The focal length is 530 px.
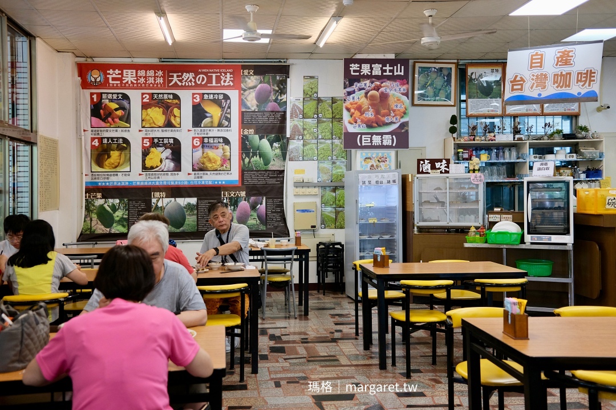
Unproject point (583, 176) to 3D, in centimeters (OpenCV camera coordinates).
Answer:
(440, -45, 852)

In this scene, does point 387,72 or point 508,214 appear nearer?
point 508,214

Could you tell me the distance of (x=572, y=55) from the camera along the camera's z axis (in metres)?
5.83

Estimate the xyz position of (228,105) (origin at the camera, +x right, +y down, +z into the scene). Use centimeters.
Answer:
(-125, -157, 837)

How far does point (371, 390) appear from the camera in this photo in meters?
4.08

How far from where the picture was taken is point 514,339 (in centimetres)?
249

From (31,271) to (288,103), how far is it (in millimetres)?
5270

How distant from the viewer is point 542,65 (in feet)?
19.6

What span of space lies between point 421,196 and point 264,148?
2.58m

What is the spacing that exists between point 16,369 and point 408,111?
274 inches

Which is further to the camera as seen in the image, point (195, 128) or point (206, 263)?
point (195, 128)

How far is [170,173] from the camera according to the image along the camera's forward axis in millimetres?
8297

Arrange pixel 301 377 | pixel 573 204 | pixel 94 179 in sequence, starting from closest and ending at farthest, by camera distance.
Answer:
pixel 301 377
pixel 573 204
pixel 94 179

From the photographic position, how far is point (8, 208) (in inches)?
252

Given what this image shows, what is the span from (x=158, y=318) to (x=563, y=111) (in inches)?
339

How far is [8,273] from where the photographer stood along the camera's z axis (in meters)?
4.10

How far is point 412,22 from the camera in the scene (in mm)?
6812

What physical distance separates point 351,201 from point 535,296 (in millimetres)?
2829

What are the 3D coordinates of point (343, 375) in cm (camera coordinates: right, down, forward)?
(30, 142, 445)

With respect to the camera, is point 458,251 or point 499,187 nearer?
point 458,251

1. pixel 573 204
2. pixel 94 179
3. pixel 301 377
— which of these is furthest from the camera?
pixel 94 179

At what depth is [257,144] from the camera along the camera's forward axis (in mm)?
8453

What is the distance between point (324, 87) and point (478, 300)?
4700 millimetres
